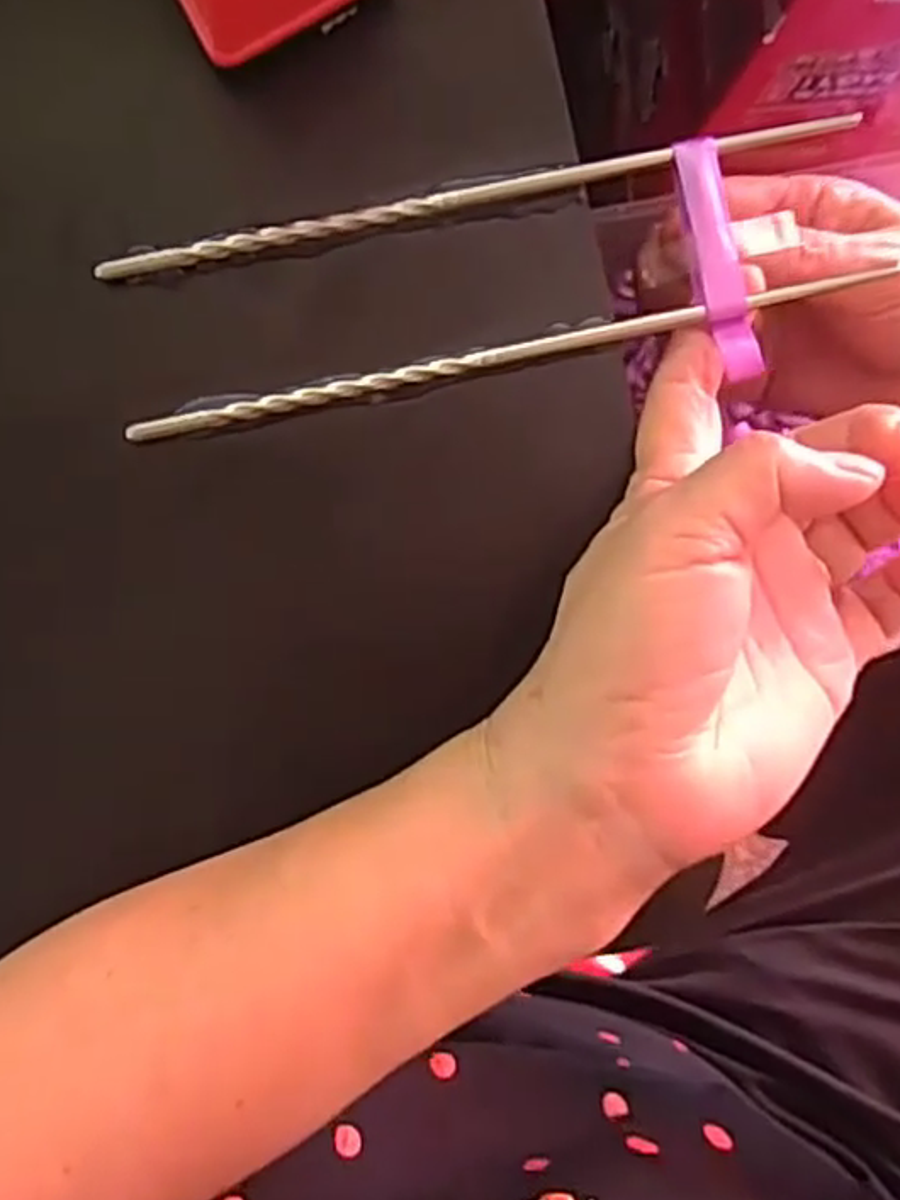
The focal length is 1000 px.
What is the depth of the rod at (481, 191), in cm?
29.4
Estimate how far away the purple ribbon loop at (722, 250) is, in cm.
28.3
